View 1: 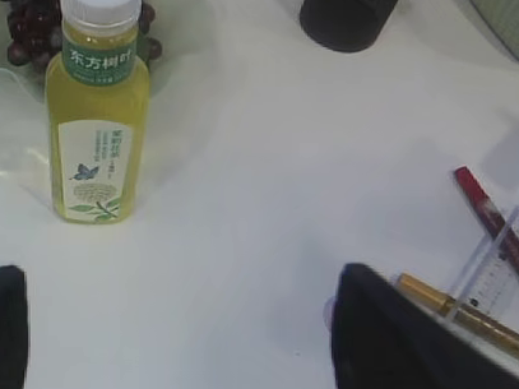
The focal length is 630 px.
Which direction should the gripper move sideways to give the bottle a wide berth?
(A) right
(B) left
A
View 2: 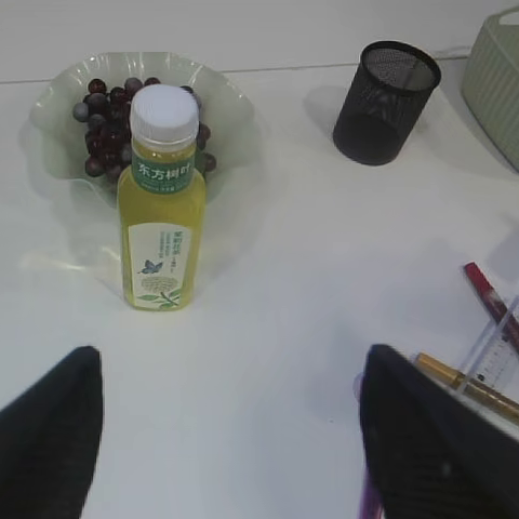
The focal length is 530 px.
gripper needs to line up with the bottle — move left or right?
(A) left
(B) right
A
